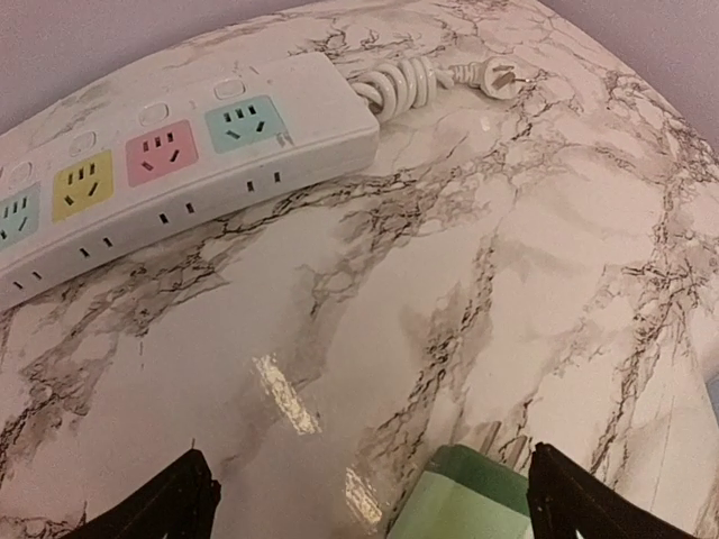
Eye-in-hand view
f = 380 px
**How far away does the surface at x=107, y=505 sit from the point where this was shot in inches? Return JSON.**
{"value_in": 4}

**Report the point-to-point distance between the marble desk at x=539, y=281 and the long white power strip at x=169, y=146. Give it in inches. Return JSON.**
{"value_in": 8}

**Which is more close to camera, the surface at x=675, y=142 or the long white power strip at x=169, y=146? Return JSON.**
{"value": "long white power strip at x=169, y=146"}

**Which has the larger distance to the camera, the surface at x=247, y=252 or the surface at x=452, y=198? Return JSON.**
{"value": "surface at x=452, y=198"}

